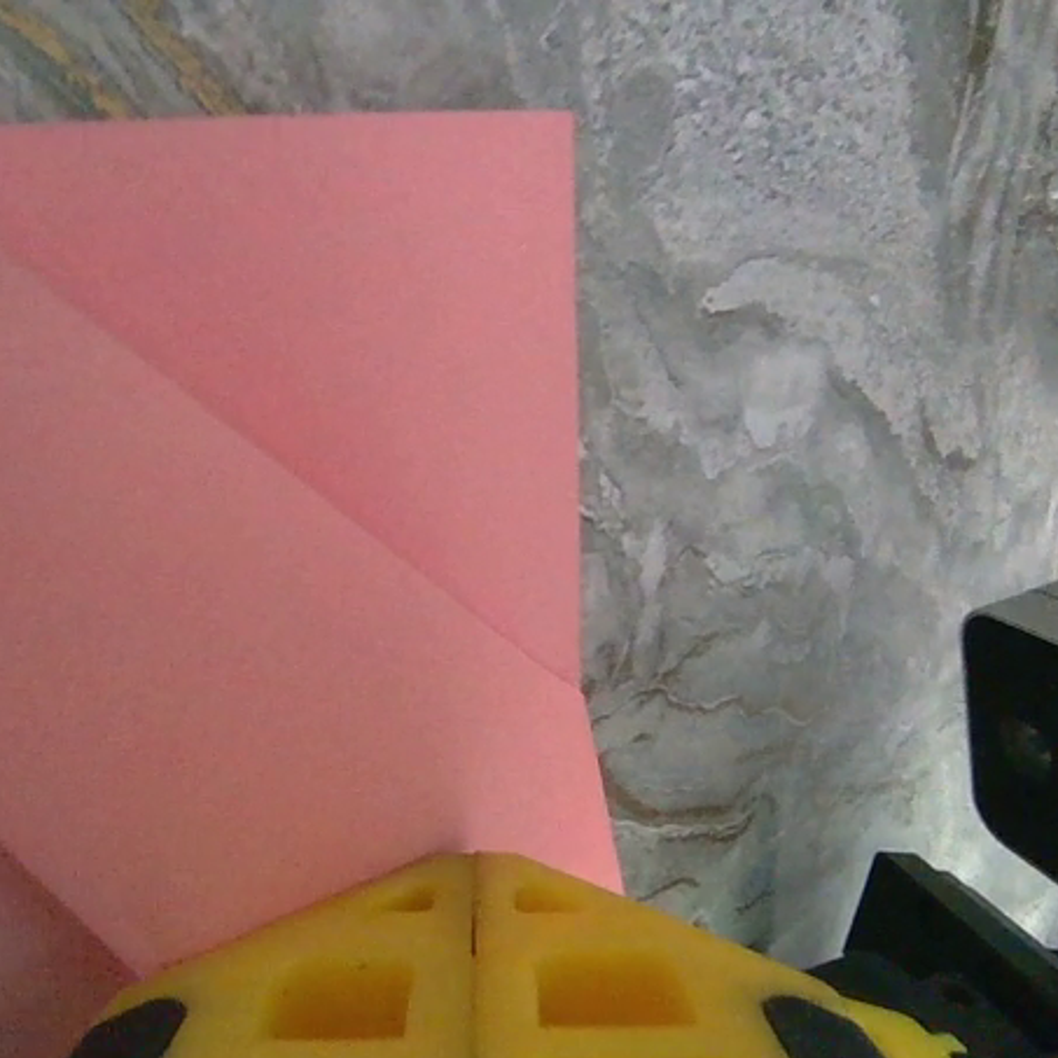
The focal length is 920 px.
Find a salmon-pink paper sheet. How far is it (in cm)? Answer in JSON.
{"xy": [134, 454], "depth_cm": 5.9}
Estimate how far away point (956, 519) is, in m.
0.20
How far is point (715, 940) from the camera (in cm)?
7.2
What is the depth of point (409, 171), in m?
0.07
